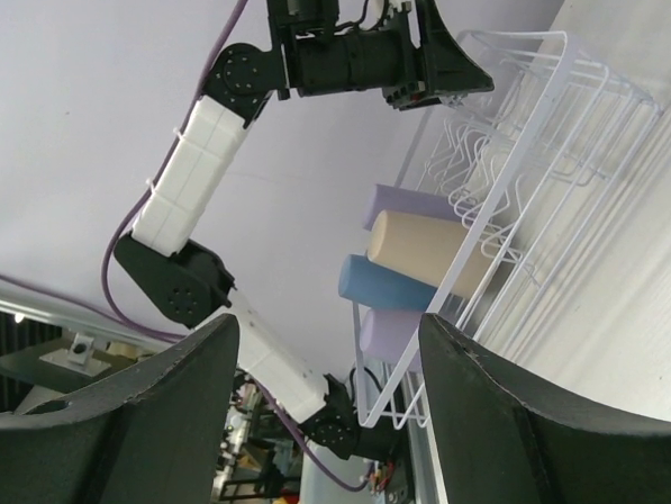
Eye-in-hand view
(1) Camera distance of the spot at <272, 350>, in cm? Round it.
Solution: 55
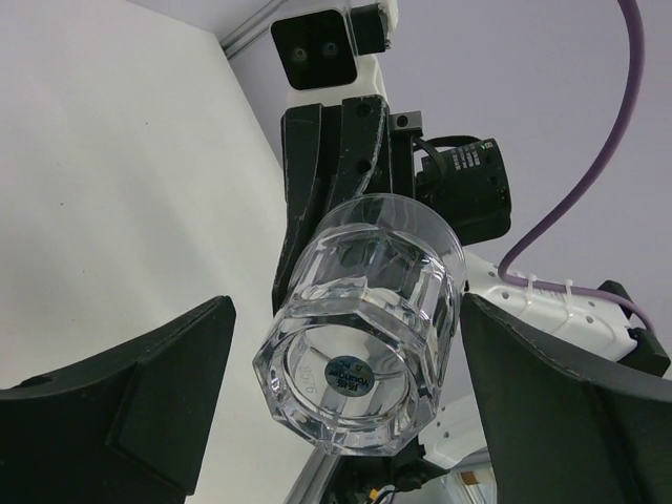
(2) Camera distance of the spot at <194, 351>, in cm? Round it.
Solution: 11
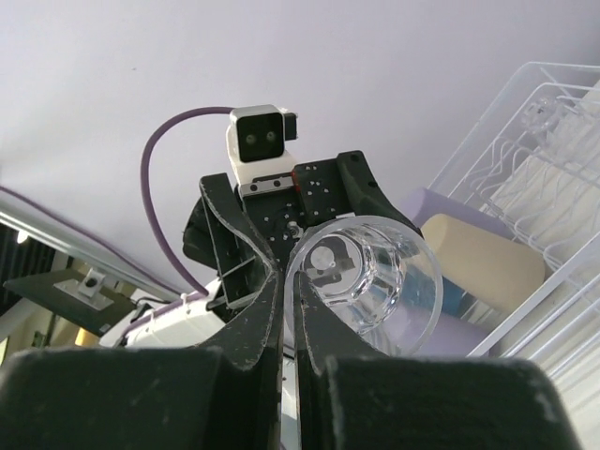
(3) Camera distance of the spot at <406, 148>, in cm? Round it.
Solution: 66
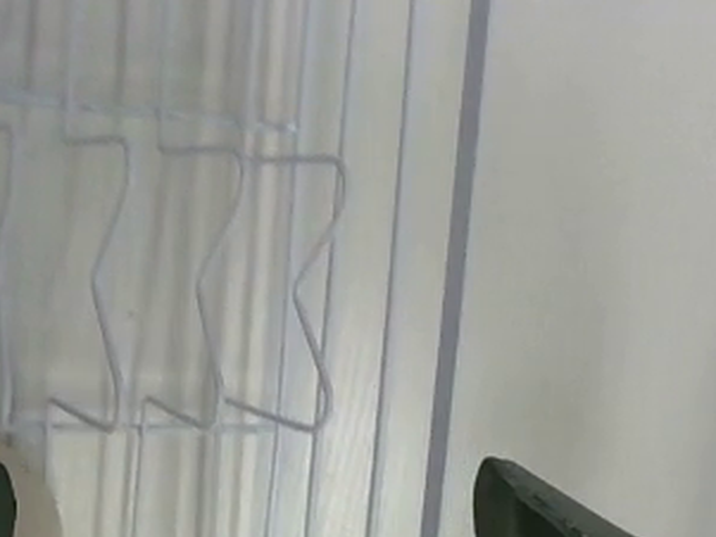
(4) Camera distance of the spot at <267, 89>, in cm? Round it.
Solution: 35
